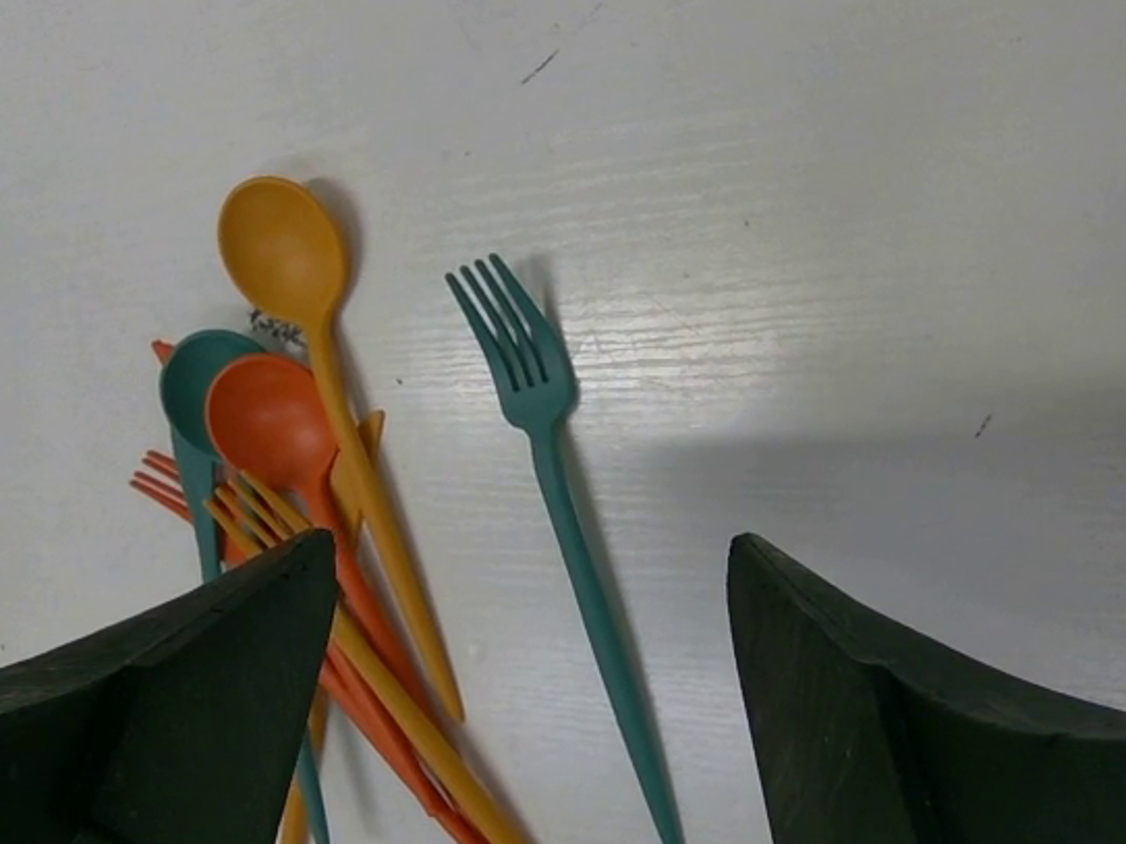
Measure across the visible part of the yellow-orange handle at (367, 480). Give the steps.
Real size ≈ 13.0 cm
Edge pixels: (312, 327), (454, 721)
Apparent size = √((454 − 312)² + (721 − 327)²) = 419 px
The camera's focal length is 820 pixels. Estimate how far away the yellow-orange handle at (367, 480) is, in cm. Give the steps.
Depth = focal length × real size ÷ apparent size = 820 × 13.0 ÷ 419 = 25.4 cm
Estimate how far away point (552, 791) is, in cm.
24.5
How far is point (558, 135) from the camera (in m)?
0.214
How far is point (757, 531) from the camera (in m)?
0.207
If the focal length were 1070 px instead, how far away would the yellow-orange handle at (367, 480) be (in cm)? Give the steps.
Depth = focal length × real size ÷ apparent size = 1070 × 13.0 ÷ 419 = 33.2 cm
